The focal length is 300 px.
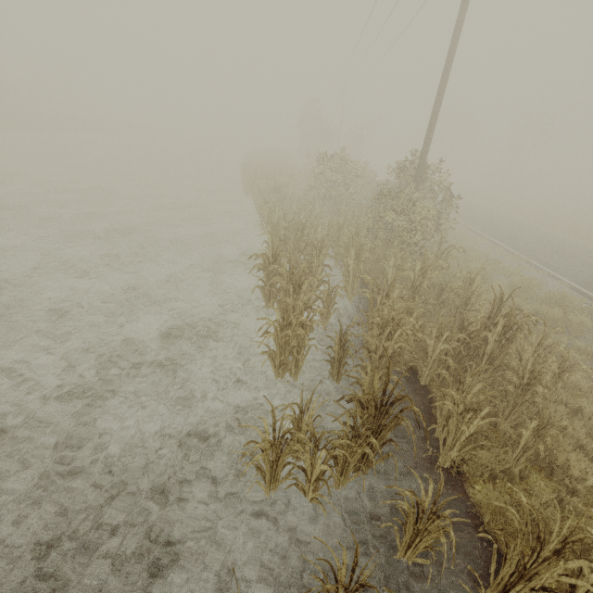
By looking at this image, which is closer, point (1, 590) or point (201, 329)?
point (1, 590)

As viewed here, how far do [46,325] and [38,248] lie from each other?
448 centimetres

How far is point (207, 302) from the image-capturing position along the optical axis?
768 centimetres

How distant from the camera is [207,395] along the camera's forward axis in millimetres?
5078

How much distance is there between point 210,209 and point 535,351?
14.8 metres

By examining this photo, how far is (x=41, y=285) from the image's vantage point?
7258 mm

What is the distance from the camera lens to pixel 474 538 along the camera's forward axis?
3582 millimetres

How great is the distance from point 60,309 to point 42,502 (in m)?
4.44

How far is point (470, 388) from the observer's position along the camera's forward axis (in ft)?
18.5

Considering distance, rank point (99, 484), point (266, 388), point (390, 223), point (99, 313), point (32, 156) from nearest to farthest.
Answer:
point (99, 484) → point (266, 388) → point (99, 313) → point (390, 223) → point (32, 156)

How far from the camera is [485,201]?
32.2 m

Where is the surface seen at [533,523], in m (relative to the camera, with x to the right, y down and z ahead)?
(2.86, 2.74, 3.59)

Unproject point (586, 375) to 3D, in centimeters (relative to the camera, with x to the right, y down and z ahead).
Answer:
(622, 170, 637)

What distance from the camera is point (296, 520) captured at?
141 inches

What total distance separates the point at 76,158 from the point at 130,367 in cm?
2764

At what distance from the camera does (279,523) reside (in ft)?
11.6

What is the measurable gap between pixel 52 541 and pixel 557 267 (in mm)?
17569

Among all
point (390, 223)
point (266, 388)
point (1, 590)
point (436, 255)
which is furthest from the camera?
point (390, 223)

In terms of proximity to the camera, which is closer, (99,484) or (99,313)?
(99,484)

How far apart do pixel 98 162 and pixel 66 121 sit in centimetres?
2472

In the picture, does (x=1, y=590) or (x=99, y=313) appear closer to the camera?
(x=1, y=590)

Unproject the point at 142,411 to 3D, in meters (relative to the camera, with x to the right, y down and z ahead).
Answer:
(-2.40, 1.80, 4.62)
